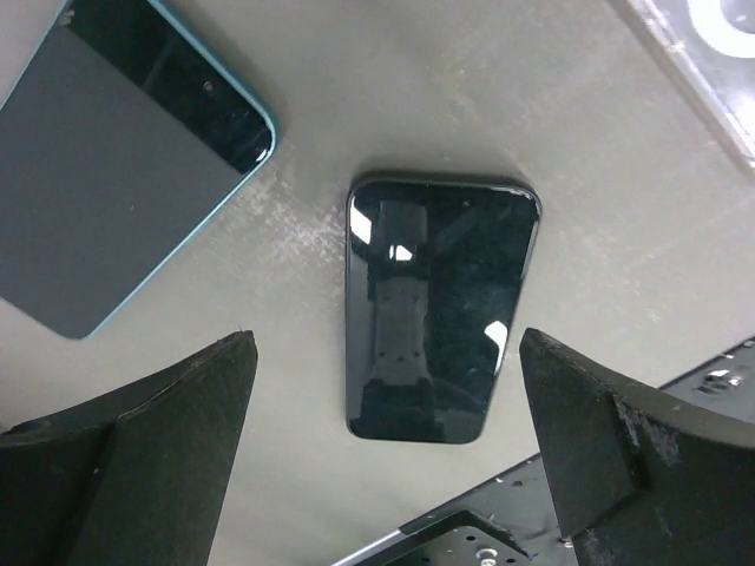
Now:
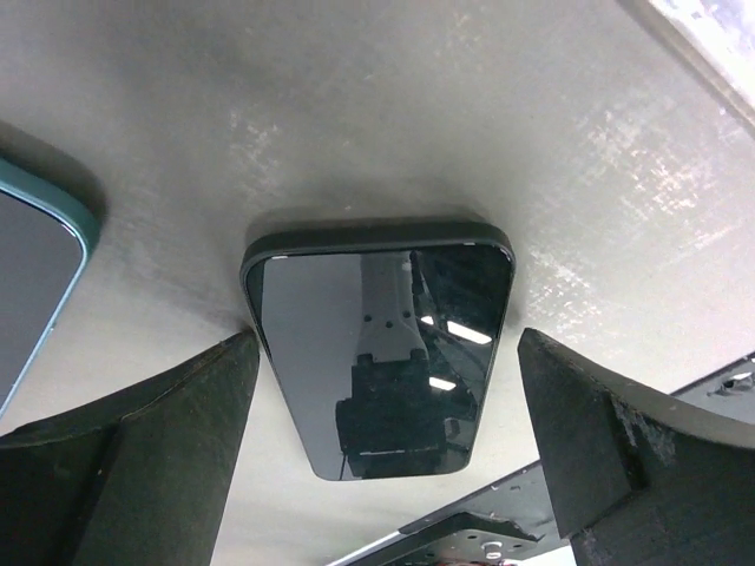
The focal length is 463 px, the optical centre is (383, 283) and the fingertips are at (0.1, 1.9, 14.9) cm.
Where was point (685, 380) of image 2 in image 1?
[675, 372]
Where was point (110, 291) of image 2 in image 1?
[256, 201]
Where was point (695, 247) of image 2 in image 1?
[685, 234]
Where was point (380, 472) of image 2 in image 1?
[407, 431]
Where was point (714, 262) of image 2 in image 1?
[699, 250]
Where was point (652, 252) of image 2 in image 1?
[653, 234]
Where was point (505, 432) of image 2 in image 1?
[517, 410]
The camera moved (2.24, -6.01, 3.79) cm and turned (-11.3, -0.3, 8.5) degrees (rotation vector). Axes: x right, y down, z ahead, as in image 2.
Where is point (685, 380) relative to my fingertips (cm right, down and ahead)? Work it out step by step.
Match in image 1: (675, 372)
Lens distortion: small
Corrected for the turn = (675, 372) rotated by (11.3, 0.3, -8.5) degrees = (679, 236)
Parallax in y = 236 - 380 = -144 px
Pixels from centre = 236 - 283 = -47 px
Depth = (focal length * move down - pixels from centre * move ahead) / parallax = (463 * (-6.01) - (-47) * 3.79) / (-144) = (-2782.63 - (-178.13)) / (-144) = -2604.5 / (-144) = 18.1 cm
Right of the camera ≈ 12.0 cm
Down from the camera ≈ 3.8 cm
Offset = (right, down, depth) - fingertips = (12.0, 3.8, 18.1) - (0.1, 1.9, 14.9) = (11.9, 1.9, 3.2) cm
Between the fingers? no
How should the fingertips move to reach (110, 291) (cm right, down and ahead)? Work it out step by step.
Match in image 1: (256, 201)
Lens distortion: small
Corrected for the turn = (256, 201) rotated by (11.3, 0.3, -8.5) degrees = (234, 124)
Parallax in y = 124 - 291 = -167 px
Pixels from centre = 124 - 283 = -159 px
Depth = (focal length * move down - pixels from centre * move ahead) / parallax = (463 * (-6.01) - (-159) * 3.79) / (-167) = (-2782.63 - (-602.61)) / (-167) = -2180.02 / (-167) = 13.1 cm
Right of the camera = (x - centre x) * depth / focal length = (110 - 383) * 13.1 / 463 = -7.7 cm
Down from the camera = (y - centre y) * depth / focal length = (291 - 283) * 13.1 / 463 = 0.2 cm
Offset = (right, down, depth) - fingertips = (-7.7, 0.2, 13.1) - (0.1, 1.9, 14.9) = (-7.8, -1.7, -1.8) cm
Between the fingers? no
